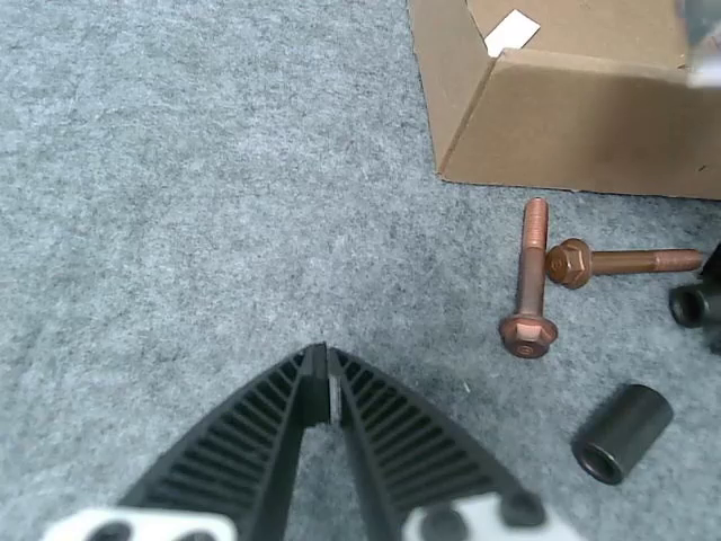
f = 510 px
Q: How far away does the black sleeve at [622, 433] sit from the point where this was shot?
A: Approximately 6.8 in.
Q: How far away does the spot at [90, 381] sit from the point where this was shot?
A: Approximately 6.5 in.
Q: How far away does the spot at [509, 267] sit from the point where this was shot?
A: Approximately 8.5 in.
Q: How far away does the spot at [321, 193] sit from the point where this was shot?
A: Approximately 8.5 in.
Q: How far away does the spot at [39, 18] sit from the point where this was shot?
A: Approximately 9.2 in.
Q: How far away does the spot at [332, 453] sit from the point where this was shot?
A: Approximately 6.6 in.
